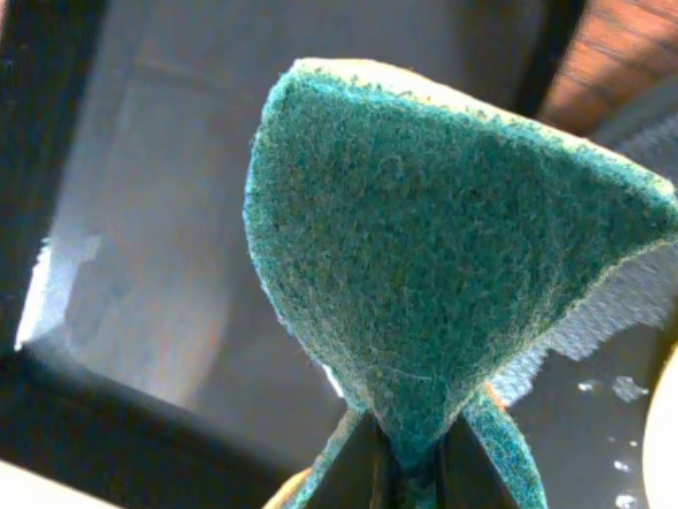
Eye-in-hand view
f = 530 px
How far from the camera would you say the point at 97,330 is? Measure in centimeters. About 27 cm.
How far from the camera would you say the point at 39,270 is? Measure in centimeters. It's about 26 cm away.
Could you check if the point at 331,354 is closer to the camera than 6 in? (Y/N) Y
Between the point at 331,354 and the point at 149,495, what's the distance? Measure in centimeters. My estimate is 20 cm.
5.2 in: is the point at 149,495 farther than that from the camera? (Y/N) Y
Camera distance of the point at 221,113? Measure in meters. The camera is 0.23 m from the point at 221,113.
